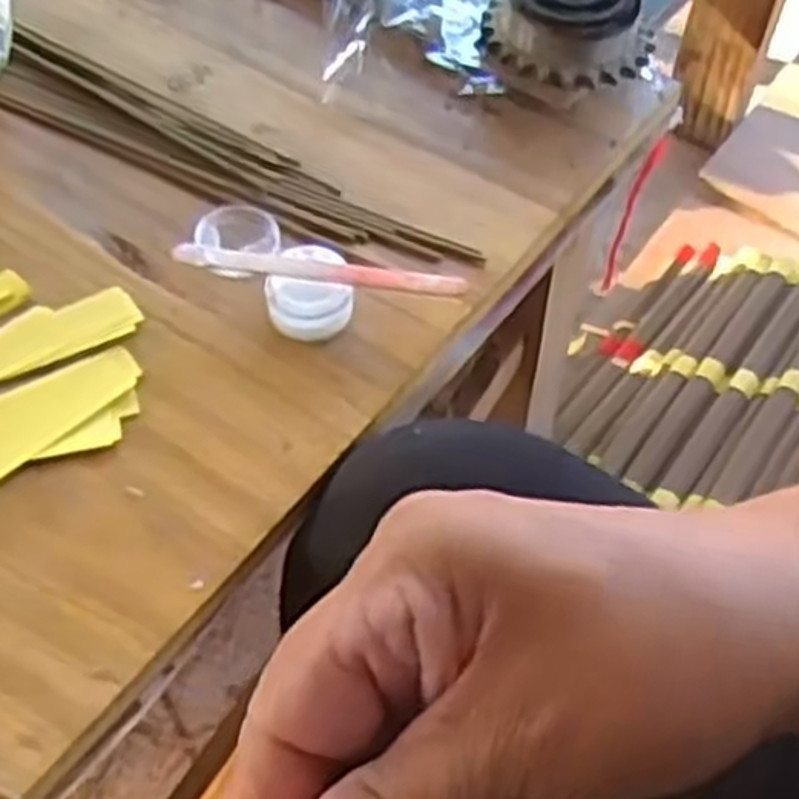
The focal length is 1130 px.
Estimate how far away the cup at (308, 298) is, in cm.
48.9
